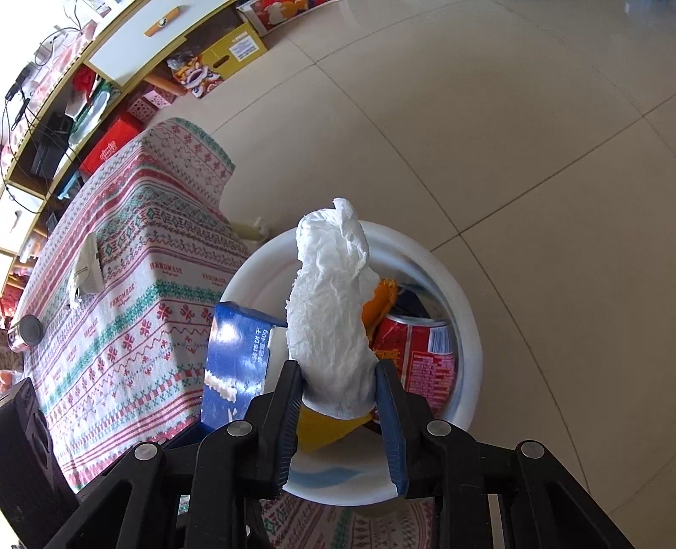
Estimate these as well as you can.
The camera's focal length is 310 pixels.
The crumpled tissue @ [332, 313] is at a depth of 4.1 inches.
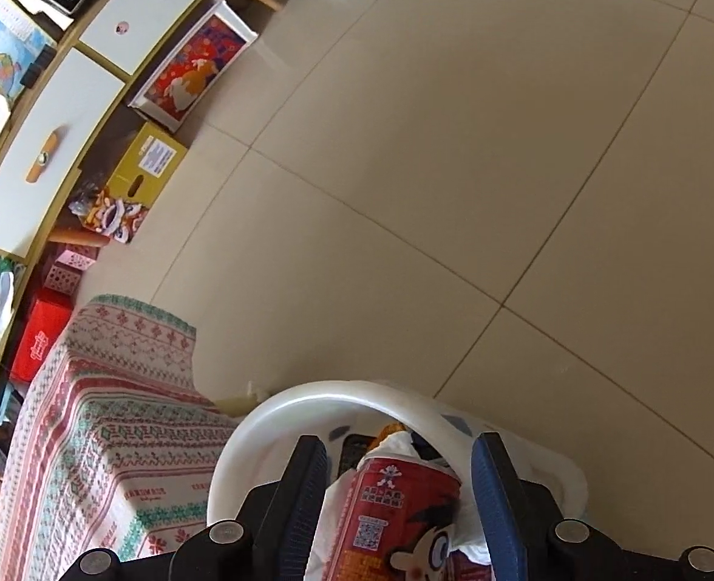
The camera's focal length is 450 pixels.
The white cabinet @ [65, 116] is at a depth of 32.4 inches.
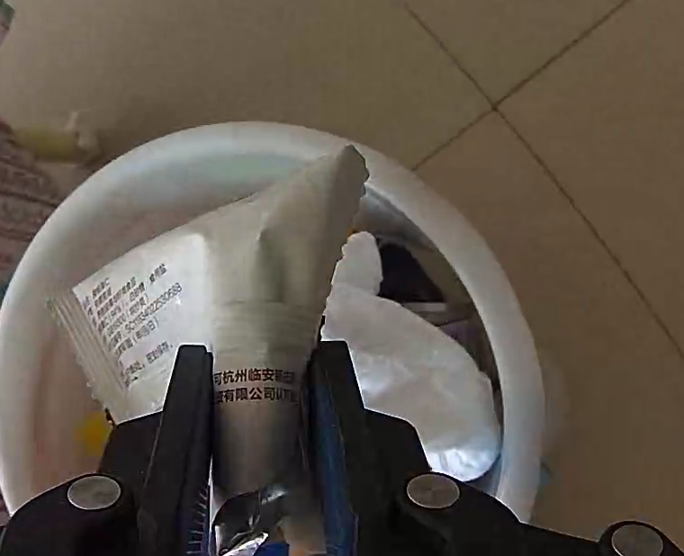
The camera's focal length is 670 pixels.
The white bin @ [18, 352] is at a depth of 9.0 inches.
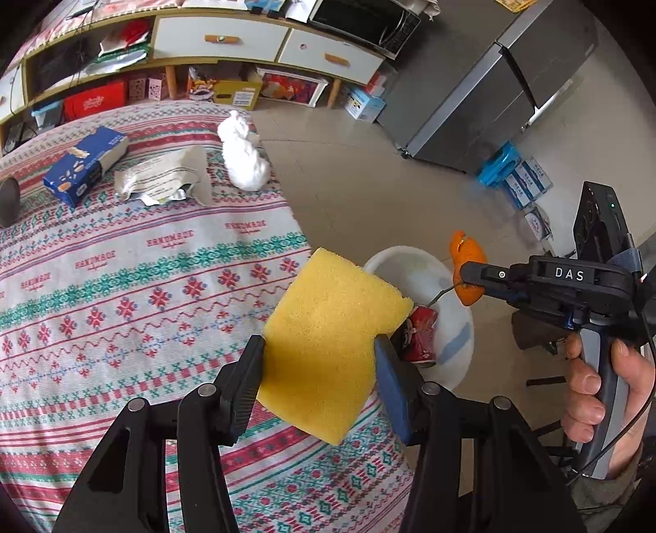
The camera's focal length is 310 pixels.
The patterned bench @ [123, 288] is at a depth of 5.6 inches.
